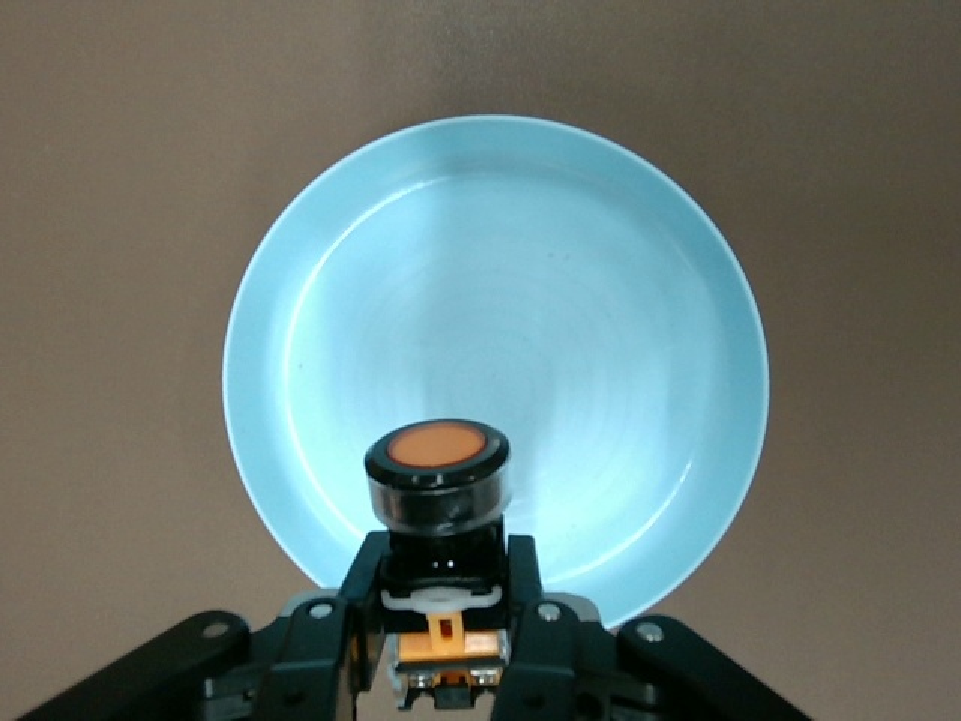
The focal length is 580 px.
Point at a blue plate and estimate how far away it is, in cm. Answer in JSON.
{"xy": [502, 271], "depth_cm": 20.5}
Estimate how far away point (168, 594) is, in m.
0.236
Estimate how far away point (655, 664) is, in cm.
10.0
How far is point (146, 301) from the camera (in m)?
0.218
